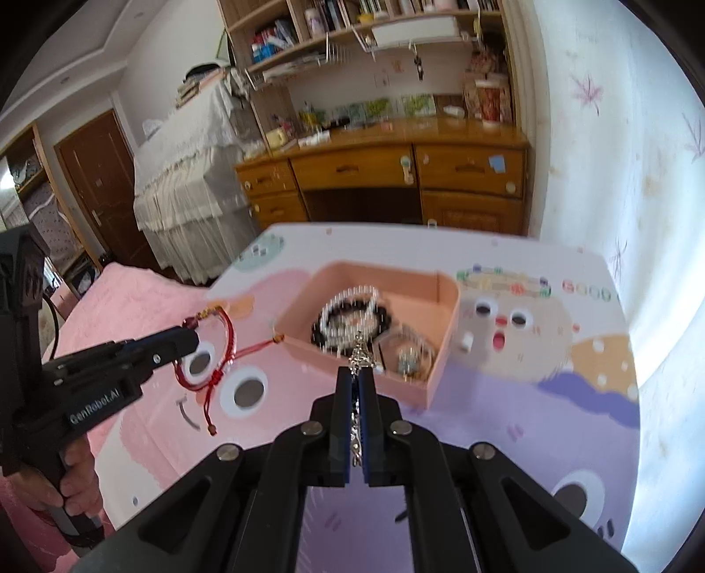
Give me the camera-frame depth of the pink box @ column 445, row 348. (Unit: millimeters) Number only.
231
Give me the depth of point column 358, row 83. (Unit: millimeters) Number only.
1014
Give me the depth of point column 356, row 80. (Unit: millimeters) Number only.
1004
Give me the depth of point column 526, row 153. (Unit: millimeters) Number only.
552
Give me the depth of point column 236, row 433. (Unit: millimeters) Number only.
251
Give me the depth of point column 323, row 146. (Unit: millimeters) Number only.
827
